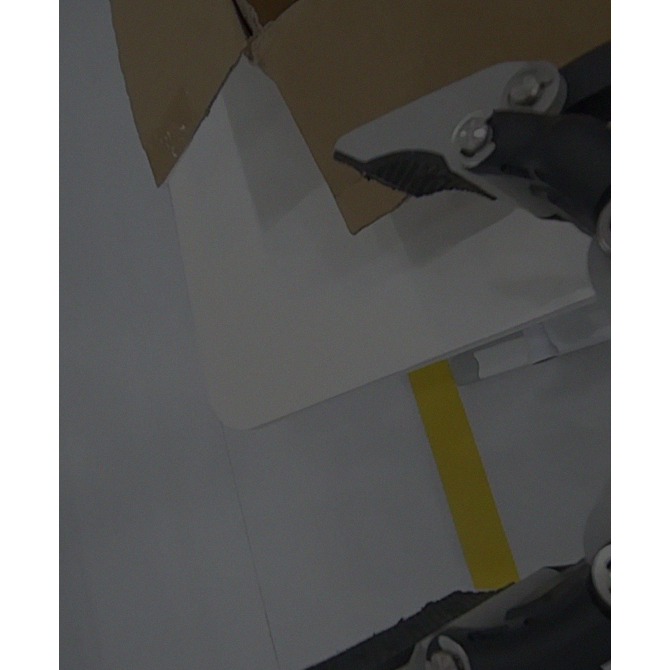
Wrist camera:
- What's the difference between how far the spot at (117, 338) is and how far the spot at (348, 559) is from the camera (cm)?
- Depth difference is 61.6 centimetres.
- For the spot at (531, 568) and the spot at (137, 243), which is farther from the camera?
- I think the spot at (137, 243).
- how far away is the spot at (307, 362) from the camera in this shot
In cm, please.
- That's 42.4 centimetres.
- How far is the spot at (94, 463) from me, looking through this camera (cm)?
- It's 169.2 centimetres away.
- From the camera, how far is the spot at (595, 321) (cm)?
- It's roughly 89.8 centimetres from the lens.
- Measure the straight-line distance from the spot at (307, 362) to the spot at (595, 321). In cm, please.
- roughly 69.0 centimetres
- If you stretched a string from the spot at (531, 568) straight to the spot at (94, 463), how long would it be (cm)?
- Around 150.7 centimetres, point to point.
